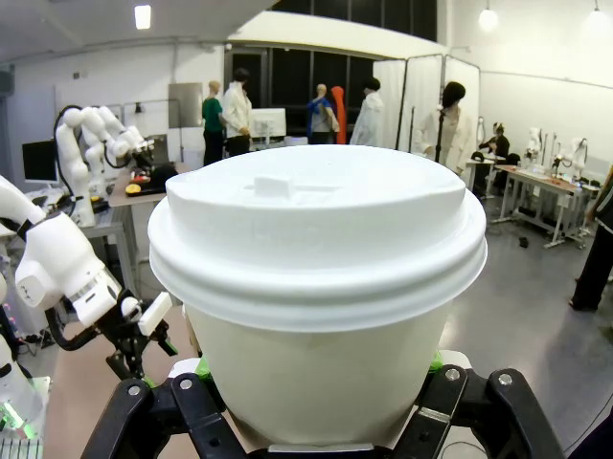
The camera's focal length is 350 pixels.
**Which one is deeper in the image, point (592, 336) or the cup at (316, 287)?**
Point (592, 336)

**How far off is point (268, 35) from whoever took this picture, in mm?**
5678 mm

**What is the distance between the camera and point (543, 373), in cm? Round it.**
181 cm

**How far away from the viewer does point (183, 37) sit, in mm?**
5091 mm

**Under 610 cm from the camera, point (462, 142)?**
Yes

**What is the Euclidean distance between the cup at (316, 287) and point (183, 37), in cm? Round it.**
647 cm

